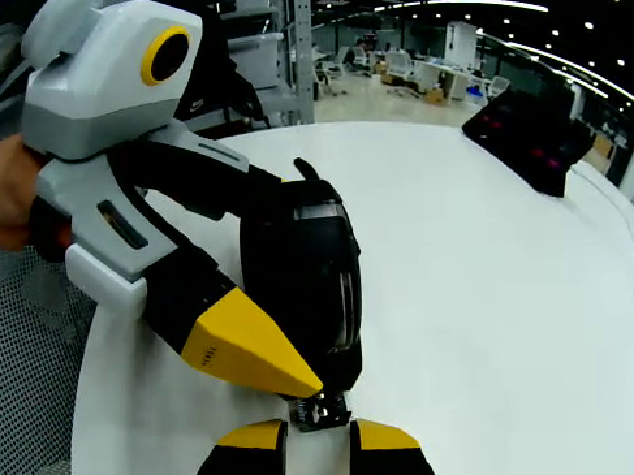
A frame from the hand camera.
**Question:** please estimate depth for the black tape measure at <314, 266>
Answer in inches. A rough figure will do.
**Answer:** Around 4 in.

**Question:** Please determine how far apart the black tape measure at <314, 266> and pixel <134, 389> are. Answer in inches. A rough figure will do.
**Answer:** About 6 in.

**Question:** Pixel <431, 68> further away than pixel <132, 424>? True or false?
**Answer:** True

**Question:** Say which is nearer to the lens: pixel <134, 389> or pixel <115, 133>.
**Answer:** Pixel <115, 133>, by the look of it.

